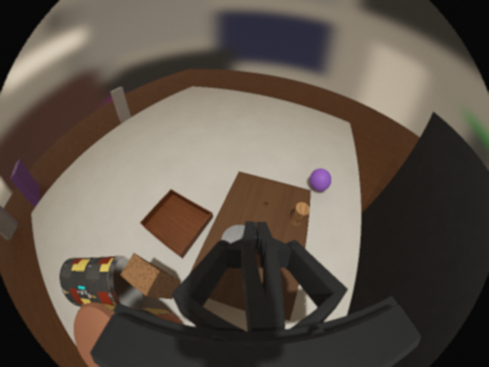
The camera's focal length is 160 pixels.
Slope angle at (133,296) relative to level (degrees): 90
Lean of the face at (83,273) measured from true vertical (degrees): 83
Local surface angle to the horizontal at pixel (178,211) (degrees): 0
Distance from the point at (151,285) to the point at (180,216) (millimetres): 135
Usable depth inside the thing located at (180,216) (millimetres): 13
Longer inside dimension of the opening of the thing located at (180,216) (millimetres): 86
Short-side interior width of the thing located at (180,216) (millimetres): 77
